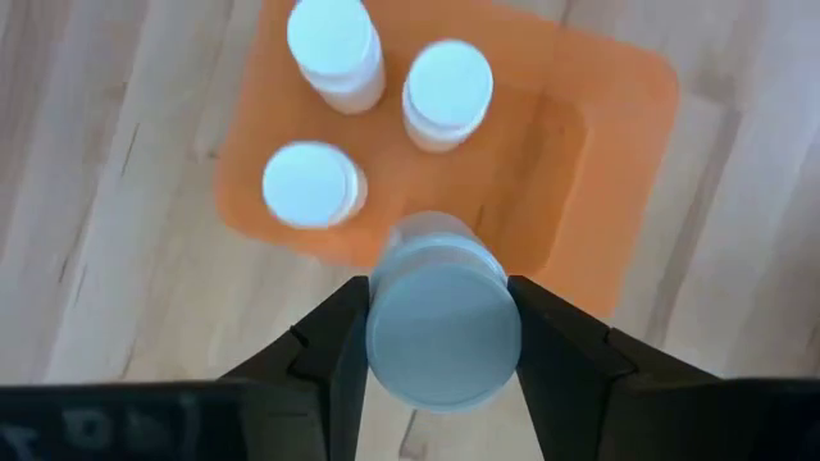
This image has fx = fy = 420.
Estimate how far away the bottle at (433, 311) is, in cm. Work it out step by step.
Actual span ≈ 3.2 cm
Edges: (369, 311), (518, 311)
Apparent span = 518 − 369 = 149 px
Distance from the camera = focal length × actual span ÷ apparent span = 420 × 3.2 ÷ 149 = 9.0 cm
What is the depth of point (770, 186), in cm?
24.8
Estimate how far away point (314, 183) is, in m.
0.174
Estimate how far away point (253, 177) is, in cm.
24.6
